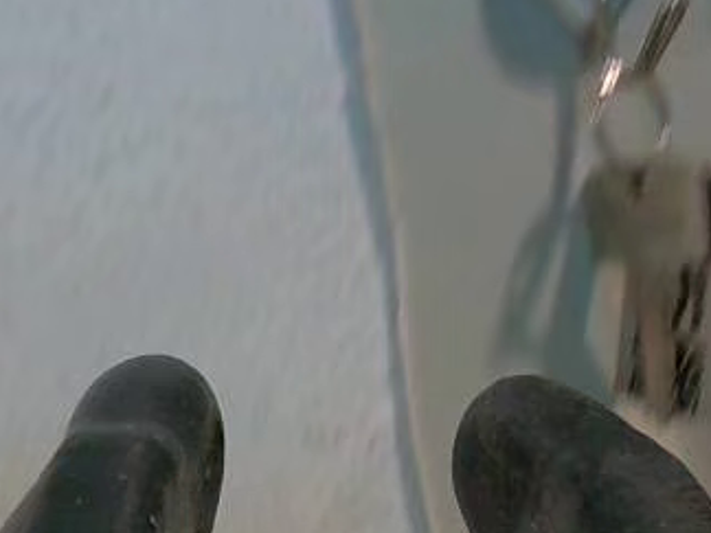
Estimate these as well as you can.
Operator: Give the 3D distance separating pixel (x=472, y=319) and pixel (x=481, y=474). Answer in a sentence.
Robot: The distance of pixel (x=472, y=319) from pixel (x=481, y=474) is about 0.086 meters.
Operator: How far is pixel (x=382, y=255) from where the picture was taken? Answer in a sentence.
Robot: Pixel (x=382, y=255) is at a depth of 0.171 meters.
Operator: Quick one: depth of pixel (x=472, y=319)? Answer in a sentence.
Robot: Pixel (x=472, y=319) appears at a camera distance of 0.179 meters.
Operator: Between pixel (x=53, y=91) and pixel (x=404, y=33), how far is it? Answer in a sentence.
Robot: The straight-line distance between pixel (x=404, y=33) and pixel (x=53, y=91) is 0.064 meters.
